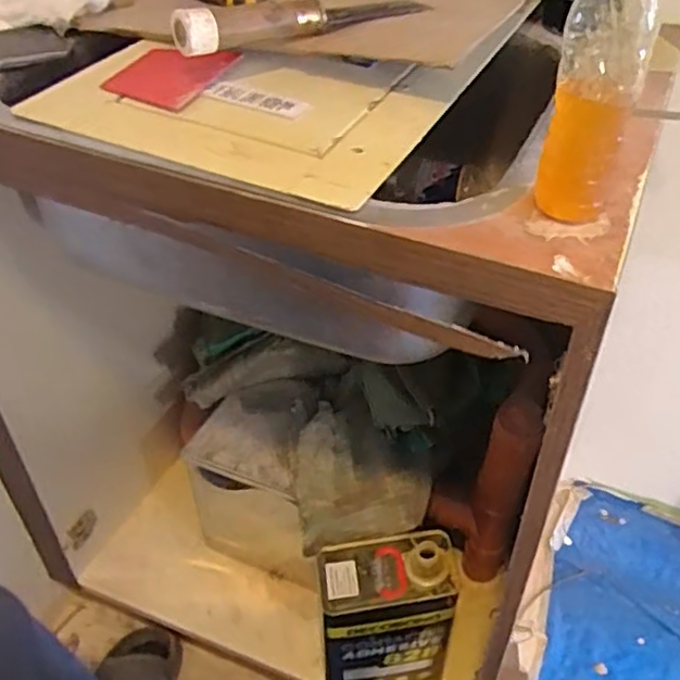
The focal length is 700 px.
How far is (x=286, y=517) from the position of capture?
1213 millimetres

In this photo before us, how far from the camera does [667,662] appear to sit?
3.609 ft

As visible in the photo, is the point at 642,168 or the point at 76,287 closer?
the point at 642,168

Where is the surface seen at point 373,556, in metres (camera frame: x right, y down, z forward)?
(0.042, 0.261, 0.861)

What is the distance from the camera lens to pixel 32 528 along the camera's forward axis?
1019 mm

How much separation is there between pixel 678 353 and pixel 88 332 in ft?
2.709

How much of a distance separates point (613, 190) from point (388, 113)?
194mm

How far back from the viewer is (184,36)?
1.822ft

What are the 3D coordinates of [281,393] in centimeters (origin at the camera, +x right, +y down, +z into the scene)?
(-8.1, 7.7, 104.6)

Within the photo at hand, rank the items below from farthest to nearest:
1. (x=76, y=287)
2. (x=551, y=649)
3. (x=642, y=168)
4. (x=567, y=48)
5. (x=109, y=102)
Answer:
(x=551, y=649), (x=76, y=287), (x=109, y=102), (x=642, y=168), (x=567, y=48)

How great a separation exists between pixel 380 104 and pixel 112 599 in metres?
0.864

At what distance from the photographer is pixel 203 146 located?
54.3cm

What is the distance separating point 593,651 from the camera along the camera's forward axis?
1111 mm

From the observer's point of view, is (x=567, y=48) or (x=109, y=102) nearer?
(x=567, y=48)

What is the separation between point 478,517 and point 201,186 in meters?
0.646

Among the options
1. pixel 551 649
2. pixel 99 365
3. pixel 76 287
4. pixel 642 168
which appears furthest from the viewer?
pixel 551 649

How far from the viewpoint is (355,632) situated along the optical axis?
855 mm

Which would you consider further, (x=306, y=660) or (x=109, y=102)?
(x=306, y=660)

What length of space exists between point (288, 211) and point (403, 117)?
143 mm

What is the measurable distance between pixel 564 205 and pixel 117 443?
84.0 cm

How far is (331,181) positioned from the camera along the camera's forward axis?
1.642 feet

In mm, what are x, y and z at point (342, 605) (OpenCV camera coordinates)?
(6, 306, 829)

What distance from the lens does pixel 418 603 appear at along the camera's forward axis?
2.734ft
